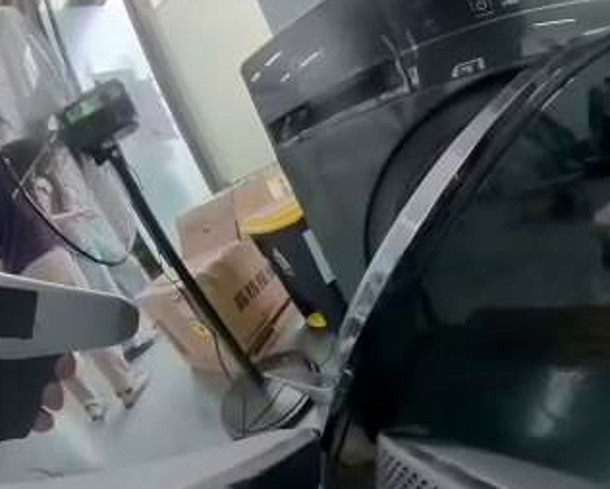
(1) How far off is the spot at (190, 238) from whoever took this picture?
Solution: 1.605 m.
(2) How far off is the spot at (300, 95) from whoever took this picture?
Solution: 0.355 m.
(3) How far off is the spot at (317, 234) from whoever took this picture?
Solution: 0.453 m.
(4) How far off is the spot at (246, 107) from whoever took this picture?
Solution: 1.673 m.
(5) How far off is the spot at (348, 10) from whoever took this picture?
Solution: 0.277 m.
